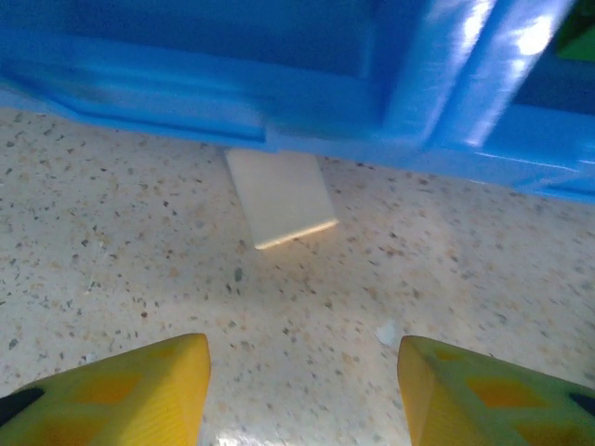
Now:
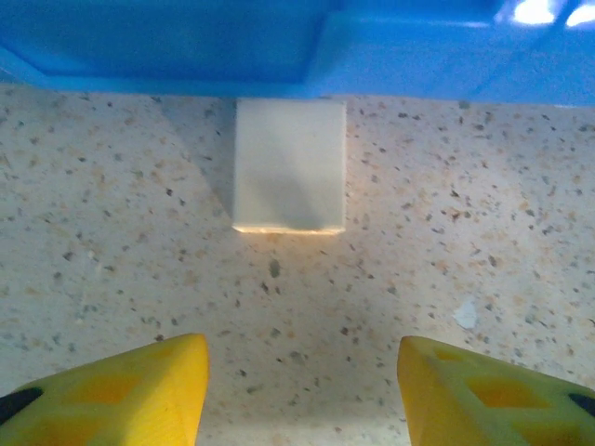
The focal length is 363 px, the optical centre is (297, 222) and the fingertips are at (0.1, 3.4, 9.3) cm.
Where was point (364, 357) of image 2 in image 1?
[298, 353]
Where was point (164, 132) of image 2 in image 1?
[167, 156]
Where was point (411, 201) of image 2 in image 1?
[355, 236]
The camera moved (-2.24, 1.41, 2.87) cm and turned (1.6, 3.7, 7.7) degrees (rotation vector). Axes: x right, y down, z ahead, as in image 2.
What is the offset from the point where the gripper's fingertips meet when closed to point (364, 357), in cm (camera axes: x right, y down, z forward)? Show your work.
Same point in image 1: (298, 353)
Lens distortion: small
With the camera's turn undone = (298, 353) rotated by (-1.6, -3.7, -7.7) degrees = (293, 365)
Disparity in x = 293 − 364 = -71 px
Pixels from centre = 293 − 297 = -4 px
Depth = (focal length × move right − pixels from centre × move ahead) / disparity = (363 × (-2.24) − (-4) × 2.87) / (-71) = (-813.12 − (-11.48)) / (-71) = -801.64 / (-71) = 11.3 cm
Right of the camera = (x − centre x) × depth / focal length = (364 − 297) × 11.3 / 363 = 2.1 cm
Down from the camera = (y − centre y) × depth / focal length = (357 − 222) × 11.3 / 363 = 4.2 cm
From the fingertips = (right, down, depth) − fingertips = (2.1, 4.2, 11.3) − (0.1, 3.4, 9.3) = (2.0, 0.8, 2.0) cm
Would closing now pinch that exact spot? maybe
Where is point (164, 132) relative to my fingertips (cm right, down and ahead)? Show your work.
Same point in image 1: (167, 156)
Lens distortion: small
With the camera's turn undone = (167, 156) rotated by (-1.6, -3.7, -7.7) degrees = (133, 185)
Disparity in y = 185 − 132 = 53 px
Pixels from centre = 185 − 222 = -37 px
Depth = (focal length × move down − pixels from centre × move ahead) / disparity = (363 × 1.41 − (-37) × 2.87) / 53 = (511.83 − (-106.19)) / 53 = 618.02 / 53 = 11.7 cm
Right of the camera = (x − centre x) × depth / focal length = (164 − 297) × 11.7 / 363 = -4.3 cm
Down from the camera = (y − centre y) × depth / focal length = (132 − 222) × 11.7 / 363 = -2.9 cm
From the fingertips = (right, down, depth) − fingertips = (-4.3, -2.9, 11.7) − (0.1, 3.4, 9.3) = (-4.4, -6.3, 2.4) cm
Would closing now pinch that exact spot? no
